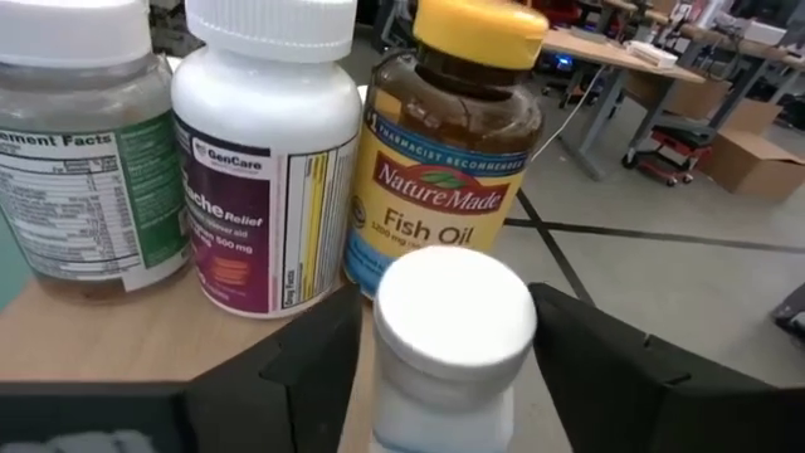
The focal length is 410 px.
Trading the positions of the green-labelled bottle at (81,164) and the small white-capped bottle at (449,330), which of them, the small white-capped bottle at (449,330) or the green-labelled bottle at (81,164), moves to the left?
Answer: the small white-capped bottle
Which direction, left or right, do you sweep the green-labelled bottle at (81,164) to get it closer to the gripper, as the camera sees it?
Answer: right
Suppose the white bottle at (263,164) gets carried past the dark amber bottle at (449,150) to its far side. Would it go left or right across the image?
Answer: right
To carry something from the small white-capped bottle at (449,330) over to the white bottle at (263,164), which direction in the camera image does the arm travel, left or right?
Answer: left
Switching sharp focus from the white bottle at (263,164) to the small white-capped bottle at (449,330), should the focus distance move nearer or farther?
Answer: nearer
